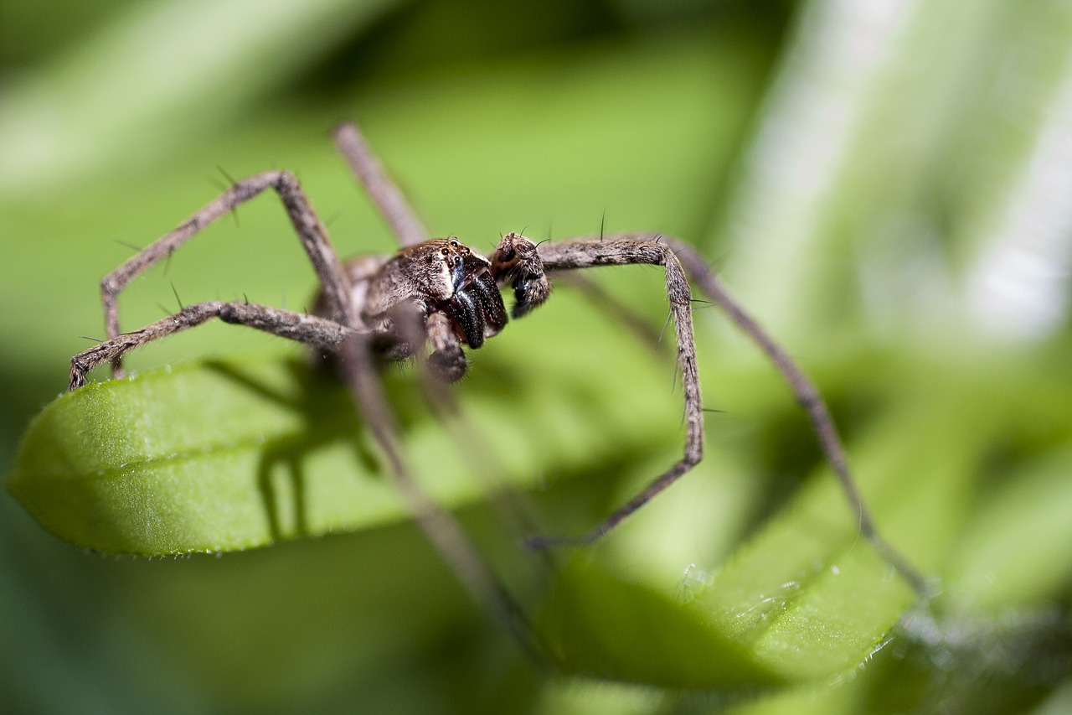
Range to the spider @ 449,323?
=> 5.0cm
